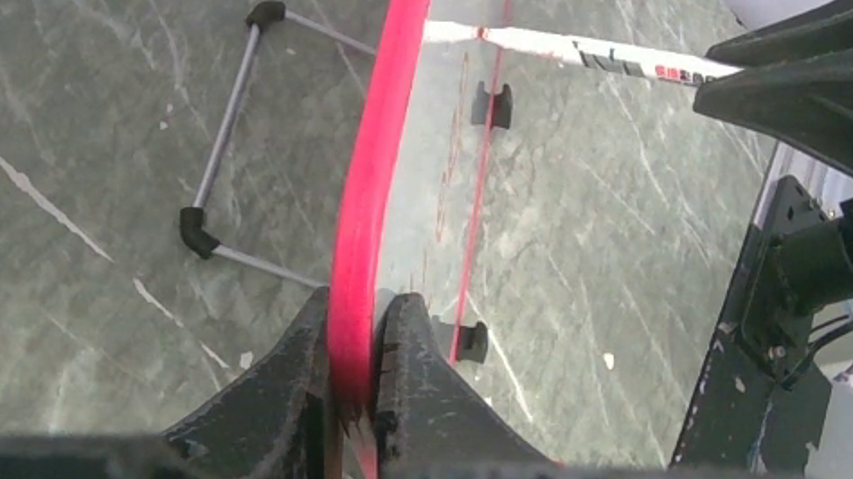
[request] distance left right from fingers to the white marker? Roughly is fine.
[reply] right 77 millimetres
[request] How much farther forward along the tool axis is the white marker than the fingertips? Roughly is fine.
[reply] around 133 millimetres
